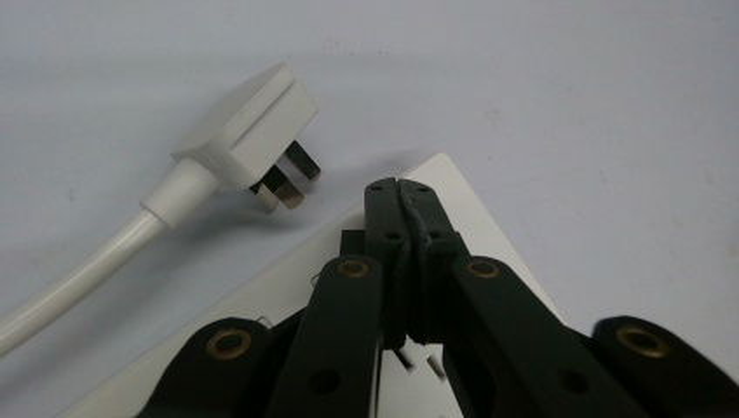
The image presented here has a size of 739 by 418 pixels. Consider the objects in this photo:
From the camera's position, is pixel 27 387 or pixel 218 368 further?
pixel 27 387

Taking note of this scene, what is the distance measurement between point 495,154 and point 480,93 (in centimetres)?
3.0

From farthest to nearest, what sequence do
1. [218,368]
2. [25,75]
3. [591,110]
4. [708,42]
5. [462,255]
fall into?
[708,42] > [591,110] > [25,75] > [462,255] > [218,368]

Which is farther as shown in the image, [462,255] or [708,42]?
[708,42]

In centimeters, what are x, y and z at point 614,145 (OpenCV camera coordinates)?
(13.0, -3.4, 19.9)

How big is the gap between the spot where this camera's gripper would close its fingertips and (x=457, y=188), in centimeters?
2.6

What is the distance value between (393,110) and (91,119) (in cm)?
10.4

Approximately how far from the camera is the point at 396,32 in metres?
0.17

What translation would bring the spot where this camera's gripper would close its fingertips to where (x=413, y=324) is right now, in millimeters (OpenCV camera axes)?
(0, 24, -28)

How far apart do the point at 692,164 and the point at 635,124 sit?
0.157 ft

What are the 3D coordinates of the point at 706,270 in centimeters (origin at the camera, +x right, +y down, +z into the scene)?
(18.1, 3.3, 20.2)

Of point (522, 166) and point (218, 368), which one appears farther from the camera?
point (522, 166)

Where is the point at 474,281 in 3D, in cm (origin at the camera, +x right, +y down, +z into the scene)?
(1.9, 1.3, 6.9)

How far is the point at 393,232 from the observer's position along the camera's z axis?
0.08 m

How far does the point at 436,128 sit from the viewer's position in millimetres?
161

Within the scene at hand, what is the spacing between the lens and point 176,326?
0.362 feet

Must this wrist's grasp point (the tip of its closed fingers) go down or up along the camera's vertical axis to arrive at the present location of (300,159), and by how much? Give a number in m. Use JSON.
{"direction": "up", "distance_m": 0.018}

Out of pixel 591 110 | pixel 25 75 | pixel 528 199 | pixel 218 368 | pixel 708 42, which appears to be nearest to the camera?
pixel 218 368

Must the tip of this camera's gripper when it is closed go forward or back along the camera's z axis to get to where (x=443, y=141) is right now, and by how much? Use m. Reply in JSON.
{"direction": "forward", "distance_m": 0.049}

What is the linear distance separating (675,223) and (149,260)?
24.7 cm

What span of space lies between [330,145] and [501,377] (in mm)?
105

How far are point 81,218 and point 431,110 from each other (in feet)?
0.43

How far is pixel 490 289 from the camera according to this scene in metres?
0.07

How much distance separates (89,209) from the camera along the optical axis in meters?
0.11

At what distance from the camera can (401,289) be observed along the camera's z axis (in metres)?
0.08

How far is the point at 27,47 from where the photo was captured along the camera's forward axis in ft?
0.37

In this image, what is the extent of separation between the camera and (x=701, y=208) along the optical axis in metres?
0.21
